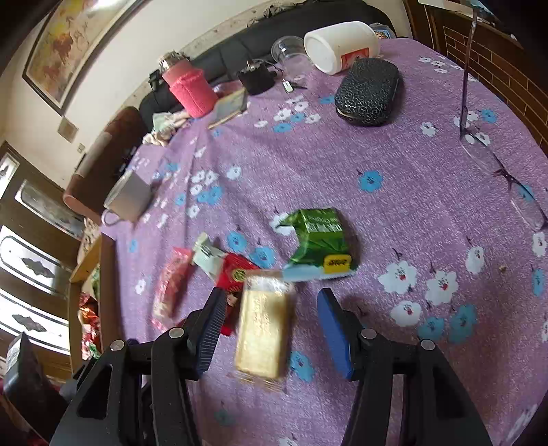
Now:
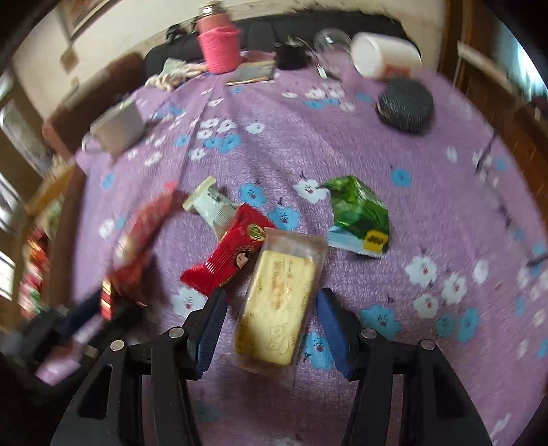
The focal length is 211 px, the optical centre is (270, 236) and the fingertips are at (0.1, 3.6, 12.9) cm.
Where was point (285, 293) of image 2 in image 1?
[265, 322]
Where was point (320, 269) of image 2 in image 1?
[290, 298]
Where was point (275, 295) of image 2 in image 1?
[258, 325]
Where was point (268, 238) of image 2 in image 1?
[246, 280]
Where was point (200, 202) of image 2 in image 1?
[197, 258]
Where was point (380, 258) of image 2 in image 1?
[350, 275]
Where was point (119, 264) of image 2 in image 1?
[156, 315]
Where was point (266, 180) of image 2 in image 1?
[246, 225]
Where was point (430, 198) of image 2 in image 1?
[405, 192]
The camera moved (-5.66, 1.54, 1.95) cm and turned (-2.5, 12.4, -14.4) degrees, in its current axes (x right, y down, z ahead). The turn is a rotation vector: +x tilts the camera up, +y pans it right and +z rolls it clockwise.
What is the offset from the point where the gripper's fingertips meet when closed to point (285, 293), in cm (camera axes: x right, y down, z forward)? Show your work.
Same point in image 1: (265, 322)
Lens distortion: small
With the camera's turn undone = (265, 322) rotated by (2.5, -12.4, 14.4) degrees = (198, 305)
Parallax in x = 198 - 285 = -87 px
Pixels from centre = 198 - 270 = -72 px
Depth = (focal length * move right - pixels from centre * move ahead) / parallax = (211 * (-5.66) - (-72) * 1.95) / (-87) = (-1194.26 - (-140.4)) / (-87) = -1053.86 / (-87) = 12.1 cm
Right of the camera = (x - centre x) * depth / focal length = (285 - 270) * 12.1 / 211 = 0.9 cm
Down from the camera = (y - centre y) * depth / focal length = (293 - 236) * 12.1 / 211 = 3.3 cm
From the fingertips = (right, down, depth) - fingertips = (0.9, 3.3, 12.1) - (0.1, 3.6, 12.9) = (0.8, -0.3, -0.8) cm
Between the fingers? yes
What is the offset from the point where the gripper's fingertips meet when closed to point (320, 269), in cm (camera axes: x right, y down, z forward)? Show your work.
Same point in image 1: (290, 298)
Lens distortion: small
With the camera's turn undone = (290, 298) rotated by (2.5, -12.4, 14.4) degrees = (230, 286)
Parallax in x = 230 - 320 = -90 px
Pixels from centre = 230 - 270 = -40 px
Depth = (focal length * move right - pixels from centre * move ahead) / parallax = (211 * (-5.66) - (-40) * 1.95) / (-90) = (-1194.26 - (-78)) / (-90) = -1116.26 / (-90) = 12.4 cm
Right of the camera = (x - centre x) * depth / focal length = (320 - 270) * 12.4 / 211 = 2.9 cm
Down from the camera = (y - centre y) * depth / focal length = (269 - 236) * 12.4 / 211 = 1.9 cm
From the fingertips = (right, down, depth) - fingertips = (2.9, 1.9, 12.4) - (0.1, 3.6, 12.9) = (2.8, -1.7, -0.5) cm
Between the fingers? maybe
